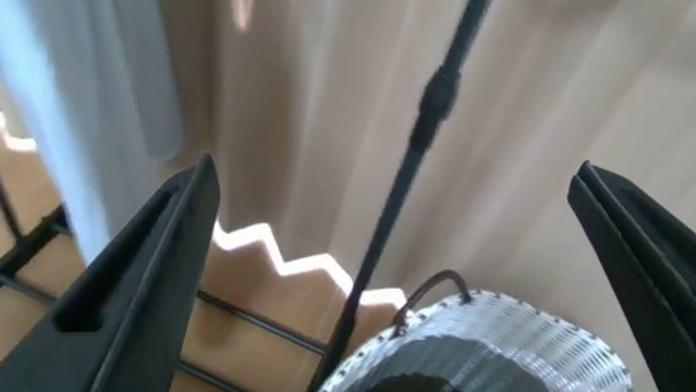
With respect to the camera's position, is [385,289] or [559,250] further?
[385,289]

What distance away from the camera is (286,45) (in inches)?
32.18

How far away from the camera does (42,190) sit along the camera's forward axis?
1.229m

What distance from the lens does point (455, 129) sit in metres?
0.814

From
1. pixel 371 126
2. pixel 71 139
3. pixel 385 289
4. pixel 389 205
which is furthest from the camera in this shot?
pixel 385 289

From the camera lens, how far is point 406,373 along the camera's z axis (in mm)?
938

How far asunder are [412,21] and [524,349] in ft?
1.913

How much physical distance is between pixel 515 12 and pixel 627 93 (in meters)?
0.200

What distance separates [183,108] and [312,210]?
34.9cm

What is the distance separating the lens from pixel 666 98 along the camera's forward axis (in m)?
0.659

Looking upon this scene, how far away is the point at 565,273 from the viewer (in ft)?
3.132

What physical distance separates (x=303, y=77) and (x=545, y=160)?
436 millimetres

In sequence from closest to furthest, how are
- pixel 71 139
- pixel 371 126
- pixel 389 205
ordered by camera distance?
pixel 71 139 < pixel 389 205 < pixel 371 126

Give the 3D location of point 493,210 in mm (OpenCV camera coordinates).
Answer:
(275, 28, 907)

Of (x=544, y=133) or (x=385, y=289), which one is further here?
(x=385, y=289)

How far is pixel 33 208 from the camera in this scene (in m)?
1.198

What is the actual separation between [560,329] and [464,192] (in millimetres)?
289

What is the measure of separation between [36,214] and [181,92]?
0.536 m

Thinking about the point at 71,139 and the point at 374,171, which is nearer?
the point at 71,139

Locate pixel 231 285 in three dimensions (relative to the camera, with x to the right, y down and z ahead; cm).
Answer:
(-27.3, 21.1, 114.3)

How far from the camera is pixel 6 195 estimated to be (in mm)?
1119

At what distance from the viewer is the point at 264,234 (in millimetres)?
1216

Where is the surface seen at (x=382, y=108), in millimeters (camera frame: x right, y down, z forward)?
(60, -150, 837)
